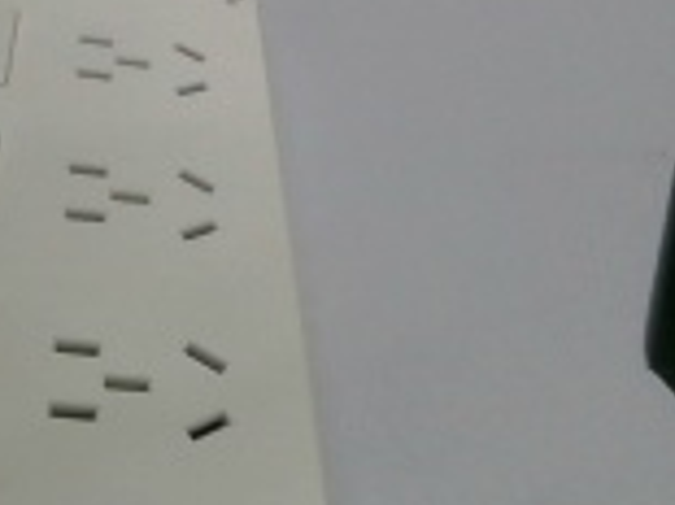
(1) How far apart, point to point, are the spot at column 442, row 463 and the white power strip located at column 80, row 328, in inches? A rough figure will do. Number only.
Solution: 3
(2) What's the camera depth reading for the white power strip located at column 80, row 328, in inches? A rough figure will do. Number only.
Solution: 7
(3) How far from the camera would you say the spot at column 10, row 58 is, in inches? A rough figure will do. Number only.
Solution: 8
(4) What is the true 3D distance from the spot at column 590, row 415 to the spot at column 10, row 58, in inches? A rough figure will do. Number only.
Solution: 6
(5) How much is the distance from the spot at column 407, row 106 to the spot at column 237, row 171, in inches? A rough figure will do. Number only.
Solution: 4
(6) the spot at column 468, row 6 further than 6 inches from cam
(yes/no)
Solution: yes
